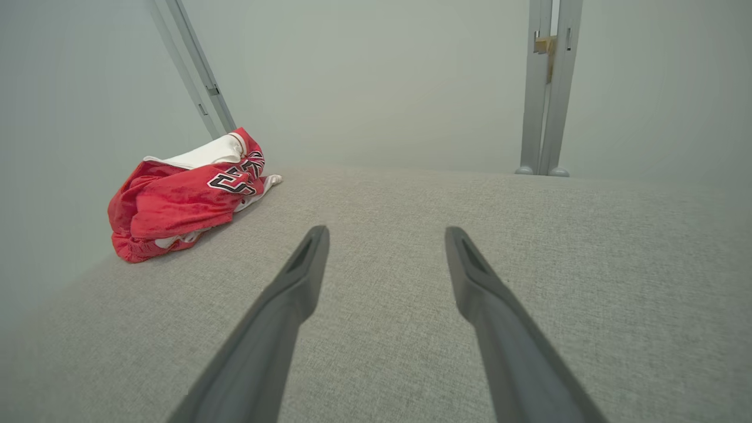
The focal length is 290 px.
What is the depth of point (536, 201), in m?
0.304
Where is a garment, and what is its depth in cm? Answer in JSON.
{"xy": [181, 194], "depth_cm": 36.4}
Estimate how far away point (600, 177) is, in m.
0.570
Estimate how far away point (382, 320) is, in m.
0.214
